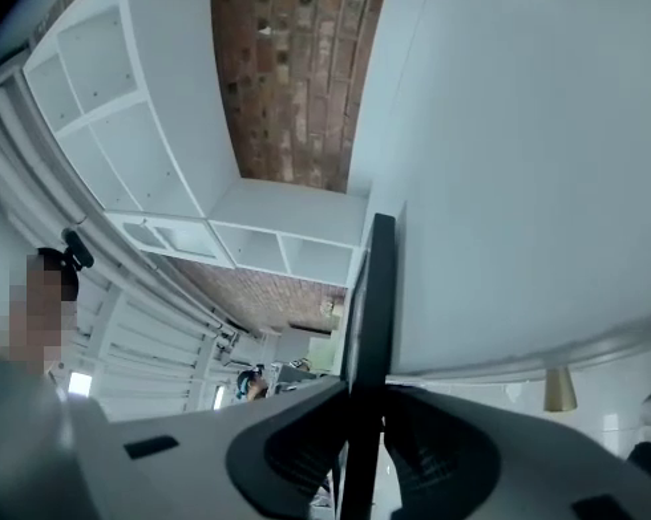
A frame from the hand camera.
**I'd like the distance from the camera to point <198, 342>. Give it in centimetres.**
In camera coordinates, point <198, 342> has a depth of 301.7 cm.

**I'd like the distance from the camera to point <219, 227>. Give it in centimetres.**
In camera coordinates, point <219, 227> has a depth of 68.8 cm.

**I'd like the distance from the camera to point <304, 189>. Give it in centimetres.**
In camera coordinates, point <304, 189> has a depth of 72.0 cm.

